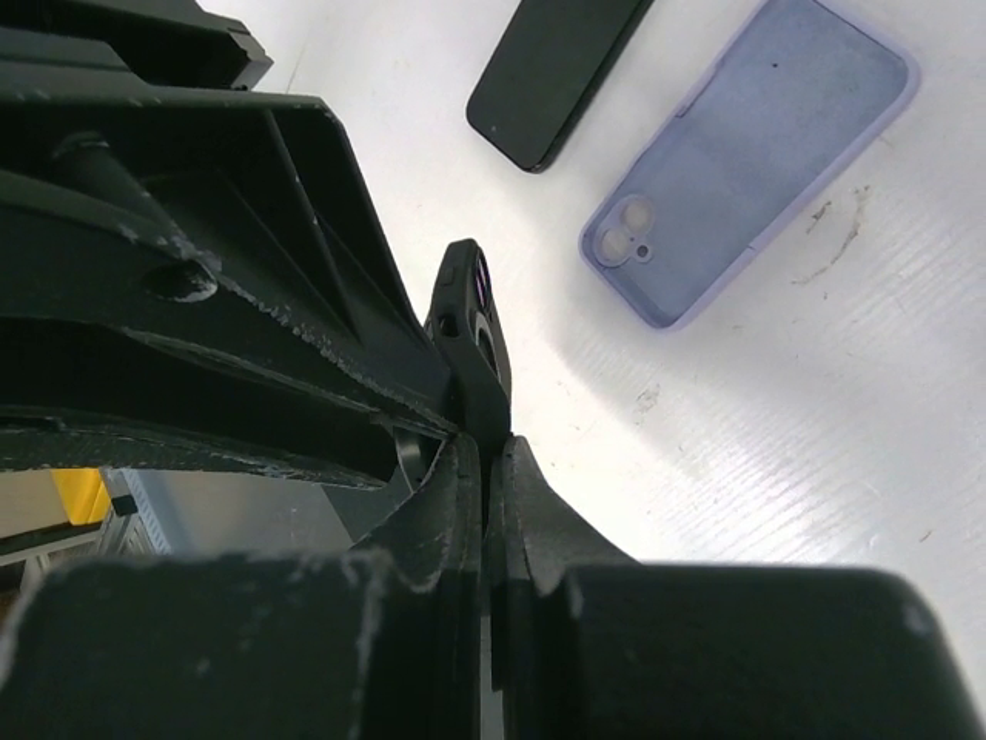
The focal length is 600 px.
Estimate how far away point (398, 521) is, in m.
0.088
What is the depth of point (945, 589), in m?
0.241
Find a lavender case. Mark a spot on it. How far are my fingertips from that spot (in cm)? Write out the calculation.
Where the fingertips would meet: at (489, 445), depth ≈ 14.9 cm
Lavender case: at (755, 145), depth ≈ 26.8 cm
Ahead = object depth - fingertip depth = 26.8 - 14.9 = 11.9 cm
Right of the fingertips ≈ 11.9 cm
Down from the fingertips ≈ -12.1 cm
Distance = sqrt(ahead^2 + right^2 + down^2) = sqrt(11.9^2 + 11.9^2 + (-12.1)^2) = 20.7 cm
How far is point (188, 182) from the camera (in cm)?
10.1
